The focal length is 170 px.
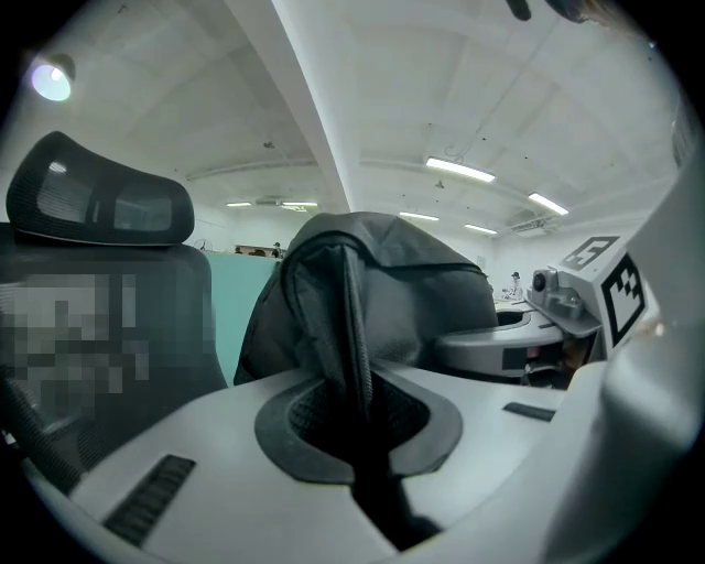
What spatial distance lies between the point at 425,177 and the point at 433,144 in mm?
1202

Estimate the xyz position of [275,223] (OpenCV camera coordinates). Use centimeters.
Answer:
(-255.4, -191.6, 533.4)

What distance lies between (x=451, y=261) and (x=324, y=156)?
1.919 metres

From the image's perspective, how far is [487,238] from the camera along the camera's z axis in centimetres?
501.0

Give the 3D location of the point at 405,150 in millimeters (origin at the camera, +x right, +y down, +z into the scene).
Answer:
(1065, -2431, 2612)

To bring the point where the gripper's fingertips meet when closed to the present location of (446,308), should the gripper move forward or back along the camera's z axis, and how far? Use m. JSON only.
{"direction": "forward", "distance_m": 0.028}

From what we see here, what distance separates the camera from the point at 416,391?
0.061 metres

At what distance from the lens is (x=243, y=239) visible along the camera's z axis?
543.0 centimetres

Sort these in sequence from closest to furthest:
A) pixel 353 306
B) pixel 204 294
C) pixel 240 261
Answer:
1. pixel 353 306
2. pixel 204 294
3. pixel 240 261

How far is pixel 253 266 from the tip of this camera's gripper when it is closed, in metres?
0.710

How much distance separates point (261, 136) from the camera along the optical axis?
237.5cm

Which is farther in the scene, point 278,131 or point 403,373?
point 278,131

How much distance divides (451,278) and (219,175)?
18.869 feet

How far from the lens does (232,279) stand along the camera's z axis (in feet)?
1.776

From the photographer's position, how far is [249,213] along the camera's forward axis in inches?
208.66

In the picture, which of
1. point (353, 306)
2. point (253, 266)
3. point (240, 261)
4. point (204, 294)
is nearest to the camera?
point (353, 306)

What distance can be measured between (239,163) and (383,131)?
342.6 centimetres

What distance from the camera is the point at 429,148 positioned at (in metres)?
2.377

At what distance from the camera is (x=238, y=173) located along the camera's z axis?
3.507 meters

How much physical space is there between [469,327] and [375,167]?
408.4 centimetres

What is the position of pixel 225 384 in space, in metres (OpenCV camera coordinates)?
(-0.309, 0.266, 0.314)

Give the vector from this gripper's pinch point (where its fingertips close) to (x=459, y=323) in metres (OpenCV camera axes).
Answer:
(0.094, -0.012, 0.025)

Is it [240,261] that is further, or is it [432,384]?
[240,261]

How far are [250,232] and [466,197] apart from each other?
273.53 inches

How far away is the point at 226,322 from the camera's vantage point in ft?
1.686

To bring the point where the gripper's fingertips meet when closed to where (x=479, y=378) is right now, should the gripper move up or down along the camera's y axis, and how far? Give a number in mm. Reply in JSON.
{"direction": "down", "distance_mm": 21}

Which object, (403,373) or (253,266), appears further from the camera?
(253,266)
